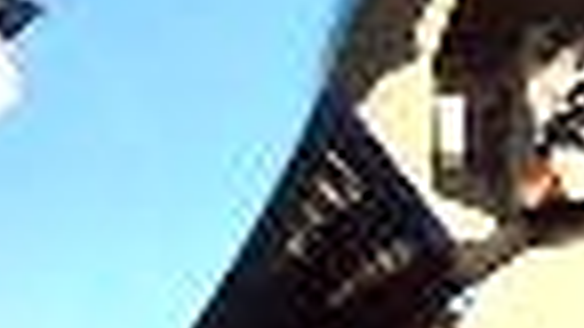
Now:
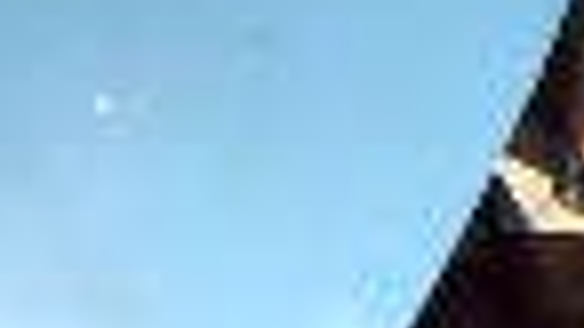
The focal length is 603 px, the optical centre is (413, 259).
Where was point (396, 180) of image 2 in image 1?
[240, 117]
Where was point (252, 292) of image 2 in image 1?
[170, 162]
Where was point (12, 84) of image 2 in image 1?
[79, 63]
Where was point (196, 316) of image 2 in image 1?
[145, 168]
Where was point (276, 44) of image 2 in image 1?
[180, 54]
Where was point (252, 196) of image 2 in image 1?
[170, 117]
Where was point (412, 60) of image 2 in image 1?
[244, 62]
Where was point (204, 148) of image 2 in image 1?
[150, 94]
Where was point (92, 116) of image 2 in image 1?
[107, 78]
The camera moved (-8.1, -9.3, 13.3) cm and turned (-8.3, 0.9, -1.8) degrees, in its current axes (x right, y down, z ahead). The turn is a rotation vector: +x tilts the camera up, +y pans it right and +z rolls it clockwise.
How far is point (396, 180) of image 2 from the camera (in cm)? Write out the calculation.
Same point in image 1: (240, 117)
Lens distortion: too large to triangulate
Depth by eye ≈ 13.3 cm
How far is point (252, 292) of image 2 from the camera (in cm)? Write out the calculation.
Same point in image 1: (170, 162)
Lens distortion: too large to triangulate
Depth by eye ≈ 12.1 cm
